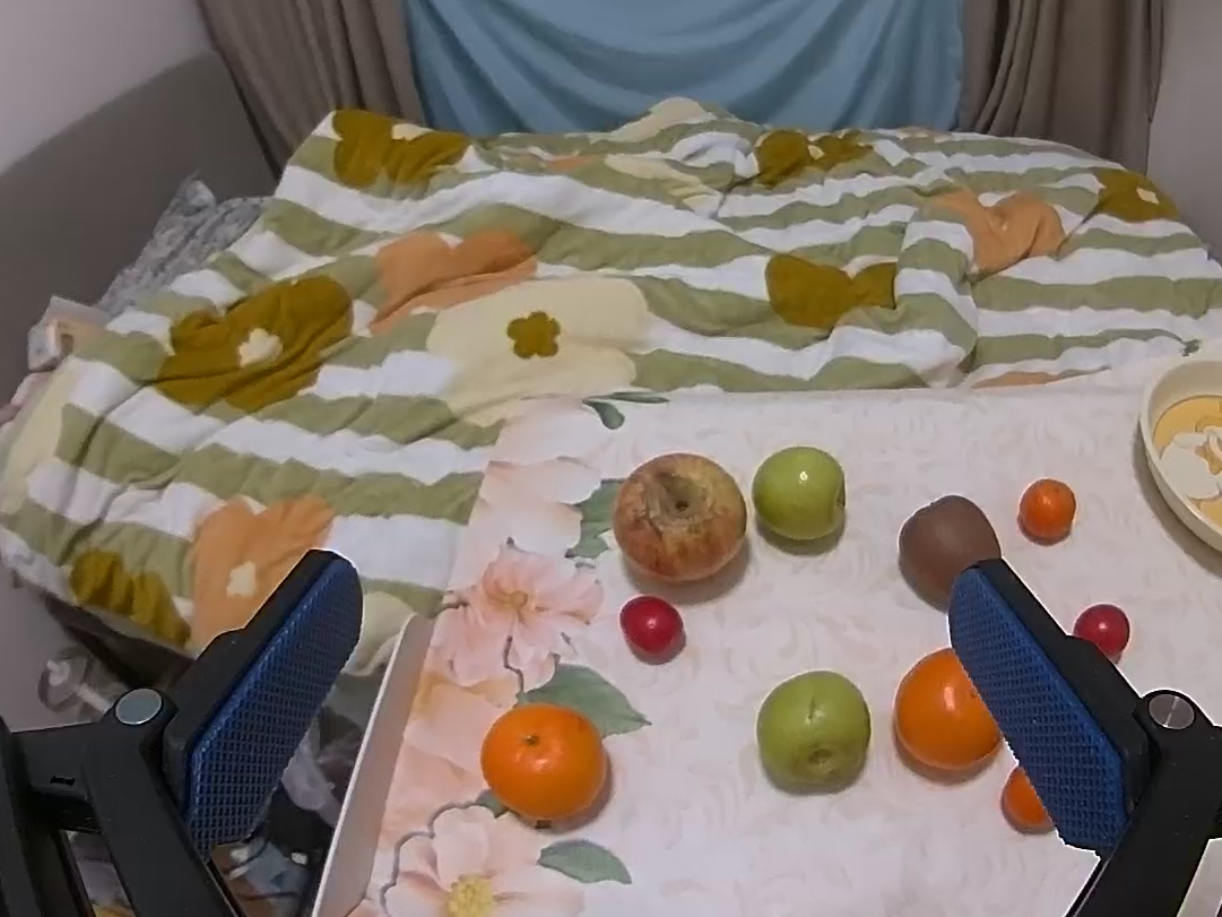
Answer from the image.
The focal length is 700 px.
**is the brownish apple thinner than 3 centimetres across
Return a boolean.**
false

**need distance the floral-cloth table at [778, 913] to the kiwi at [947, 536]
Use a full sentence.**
Measured point to point, the floral-cloth table and the kiwi are 21.1 centimetres apart.

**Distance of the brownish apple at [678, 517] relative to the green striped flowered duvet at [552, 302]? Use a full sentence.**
The green striped flowered duvet and the brownish apple sit about 57.0 centimetres from each other.

